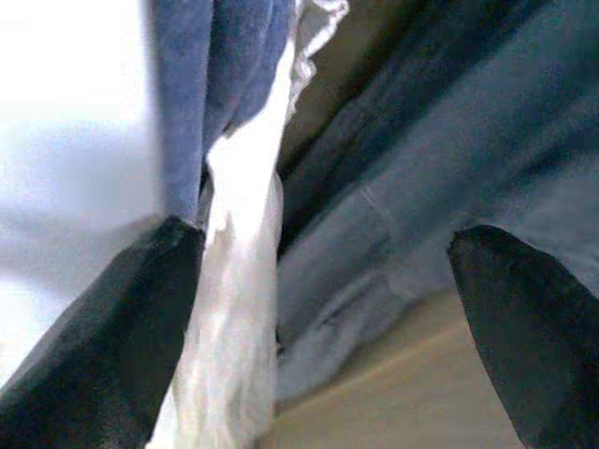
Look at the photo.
What distance is the spot at pixel (173, 36) from the camera at in millimeters? Answer: about 70 mm
The spot at pixel (547, 321) closer than 150 mm to the lens? Answer: yes
Please report the distance between the lens and the spot at pixel (66, 175). (Unit: millimeters) Answer: about 79 mm
Give the 3D distance separating the spot at pixel (127, 391) and the spot at pixel (547, 321). (Unit: millimeters) Answer: about 73 mm
What's the range from the camera to the spot at pixel (127, 391) in millimeters? Answer: about 63 mm
How far away does the spot at pixel (146, 183) sit from the point where this was shot in millimeters? Answer: about 84 mm
Is the spot at pixel (175, 180) less than 40 mm out from the lens? Answer: no
